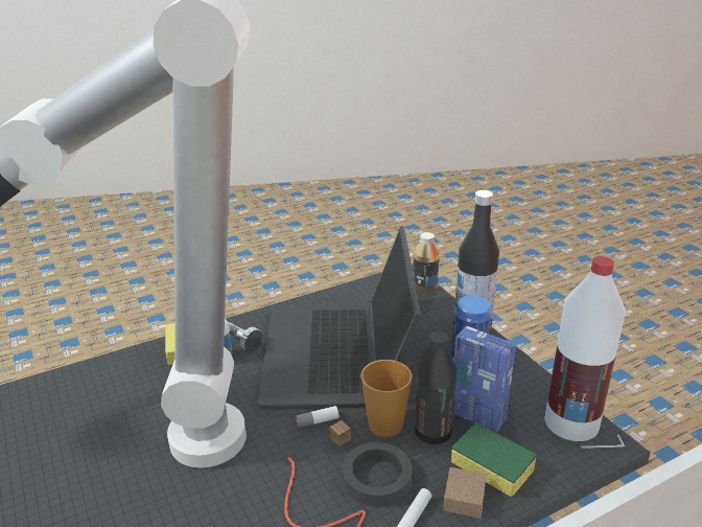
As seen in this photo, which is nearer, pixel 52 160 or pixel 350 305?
pixel 52 160

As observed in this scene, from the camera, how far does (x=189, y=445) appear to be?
1.050 metres

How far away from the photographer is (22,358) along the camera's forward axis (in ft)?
8.102

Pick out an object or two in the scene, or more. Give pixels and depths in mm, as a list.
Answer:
- bottle [478, 255]: 1241 mm
- cup [385, 403]: 1061 mm

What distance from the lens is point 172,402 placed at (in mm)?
999

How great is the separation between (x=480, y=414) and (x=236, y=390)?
43.3cm

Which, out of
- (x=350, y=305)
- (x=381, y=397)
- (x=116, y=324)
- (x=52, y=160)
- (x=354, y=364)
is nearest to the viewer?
(x=52, y=160)

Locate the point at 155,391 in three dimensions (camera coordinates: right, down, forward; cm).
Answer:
(-35.5, 23.2, 121.7)

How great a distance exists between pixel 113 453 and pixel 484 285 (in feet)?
2.338

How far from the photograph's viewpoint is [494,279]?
1279 millimetres

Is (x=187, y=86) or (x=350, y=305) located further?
(x=350, y=305)

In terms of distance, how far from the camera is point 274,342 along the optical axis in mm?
1320

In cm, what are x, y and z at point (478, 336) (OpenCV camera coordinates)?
(20.5, 11.6, 107.8)

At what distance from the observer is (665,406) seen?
2.196m

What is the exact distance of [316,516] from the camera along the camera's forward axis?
3.196 ft

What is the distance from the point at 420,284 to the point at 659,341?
1437 millimetres

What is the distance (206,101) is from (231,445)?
547 mm

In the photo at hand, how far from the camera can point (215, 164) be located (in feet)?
2.745
